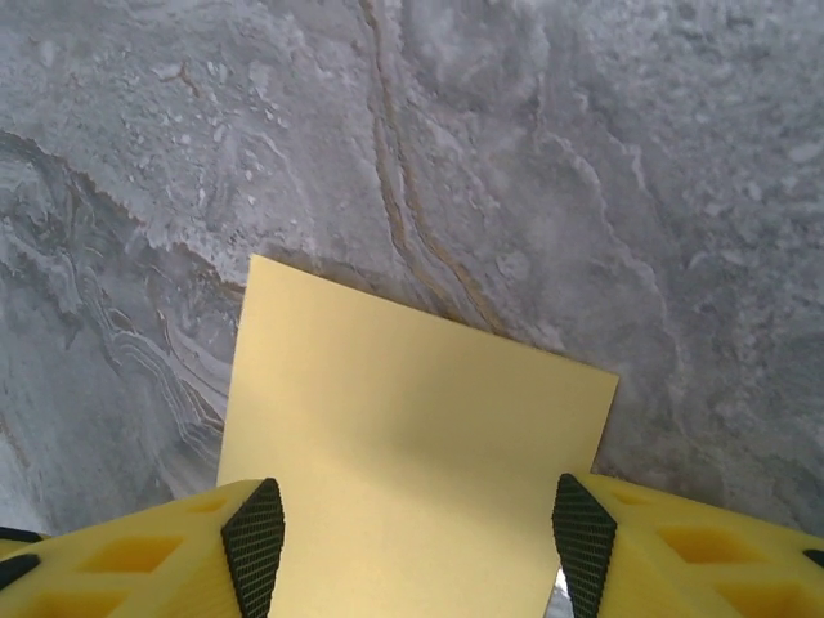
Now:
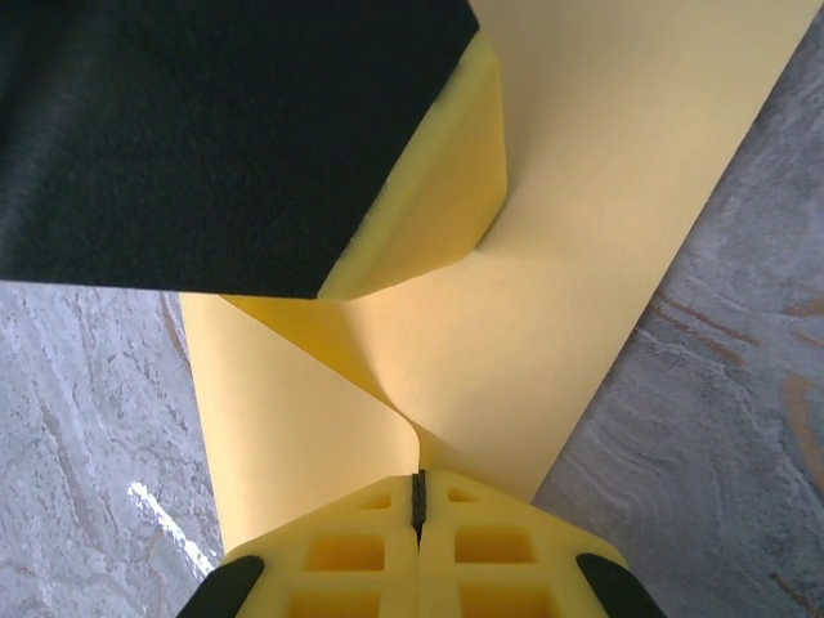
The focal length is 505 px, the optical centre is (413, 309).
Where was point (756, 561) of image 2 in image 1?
out of view
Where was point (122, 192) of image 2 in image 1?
out of view
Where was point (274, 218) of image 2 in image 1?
out of view
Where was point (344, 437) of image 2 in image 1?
out of view
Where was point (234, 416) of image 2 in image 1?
out of view
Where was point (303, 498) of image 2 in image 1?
out of view
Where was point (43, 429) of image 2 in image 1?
out of view
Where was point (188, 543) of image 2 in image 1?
out of view
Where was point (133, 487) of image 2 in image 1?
out of view
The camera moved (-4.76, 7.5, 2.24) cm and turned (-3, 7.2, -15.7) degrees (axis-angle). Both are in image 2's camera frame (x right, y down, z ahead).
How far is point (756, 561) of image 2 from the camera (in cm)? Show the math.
Same point in image 1: out of view, so can't triangulate
Depth ~ 7.5 cm
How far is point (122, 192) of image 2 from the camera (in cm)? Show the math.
Same point in image 1: out of view, so can't triangulate
Depth ~ 4.9 cm
